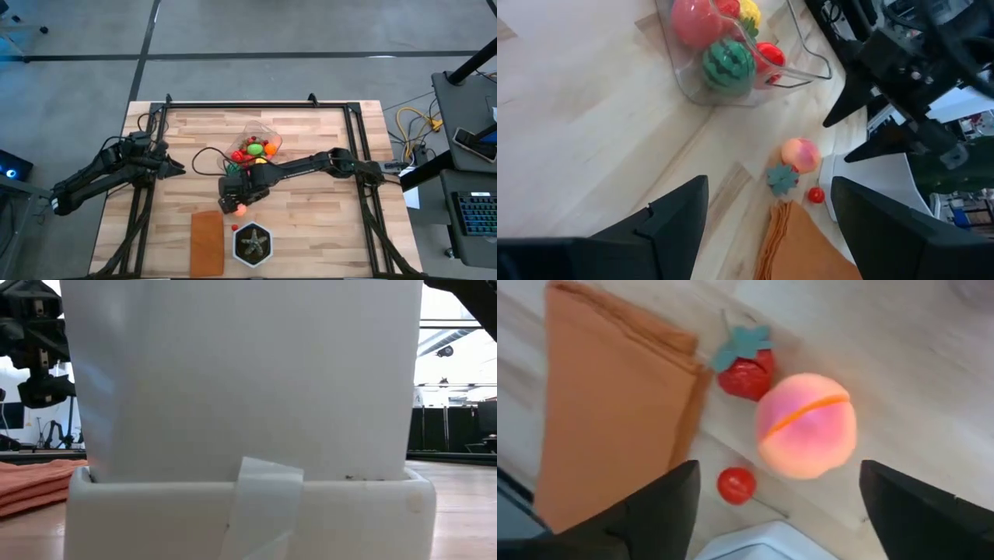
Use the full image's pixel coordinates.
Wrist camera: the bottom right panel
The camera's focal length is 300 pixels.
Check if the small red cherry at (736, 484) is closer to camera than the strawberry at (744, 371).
No.
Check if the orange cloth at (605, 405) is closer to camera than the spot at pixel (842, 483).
No.
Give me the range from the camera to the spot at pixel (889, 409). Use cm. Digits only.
15.9
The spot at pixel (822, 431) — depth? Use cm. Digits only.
13.6
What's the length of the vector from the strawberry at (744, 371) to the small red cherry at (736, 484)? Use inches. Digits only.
3.1
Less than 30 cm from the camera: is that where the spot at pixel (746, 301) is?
Yes.
